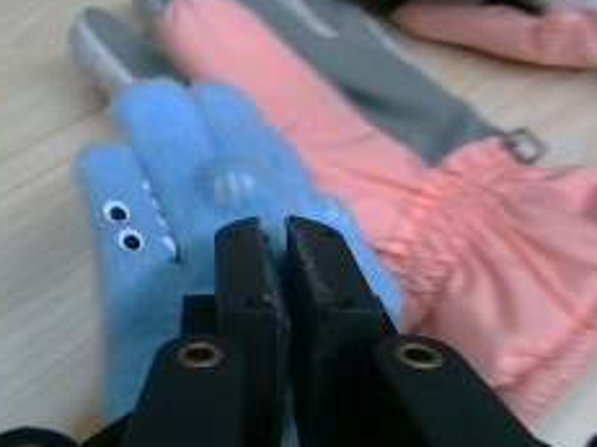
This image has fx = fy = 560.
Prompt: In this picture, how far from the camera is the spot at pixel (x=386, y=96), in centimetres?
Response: 20.1 centimetres.

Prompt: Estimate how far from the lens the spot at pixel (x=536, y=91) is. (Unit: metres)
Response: 0.271 metres.

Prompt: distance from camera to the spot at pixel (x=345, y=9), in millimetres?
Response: 239 millimetres.

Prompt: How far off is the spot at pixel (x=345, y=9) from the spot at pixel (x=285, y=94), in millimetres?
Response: 82 millimetres.

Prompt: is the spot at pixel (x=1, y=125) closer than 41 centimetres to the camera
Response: Yes.

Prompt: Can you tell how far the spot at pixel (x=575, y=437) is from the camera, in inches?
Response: 7.6 inches.

